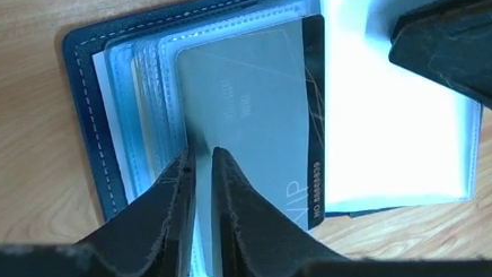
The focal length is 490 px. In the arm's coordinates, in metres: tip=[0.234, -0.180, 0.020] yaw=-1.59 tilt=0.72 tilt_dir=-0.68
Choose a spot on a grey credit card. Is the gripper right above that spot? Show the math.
Grey credit card: pixel (251, 75)
Where the gripper would land: (175, 135)
Gap right in the picture: about 0.020 m
Gap up in the picture: about 0.022 m
Picture right, in the arm's axes = (cos(yaw), sin(yaw)) = (cos(-1.59), sin(-1.59)) = (-0.019, -1.000)
Picture up, in the arm's axes = (-sin(yaw), cos(yaw)) = (1.000, -0.019)
Move = gap right * picture right + gap up * picture up = 0.020 * (-0.019, -1.000) + 0.022 * (1.000, -0.019) = (0.022, -0.020) m
Goal = tip + move = (0.234, -0.180) + (0.022, -0.020) = (0.256, -0.200) m
Distance to move = sqrt(0.022^2 + (-0.020)^2) = 0.030 m
Lined up (within 0.02 m)? 0.030 >= 0.02, so no
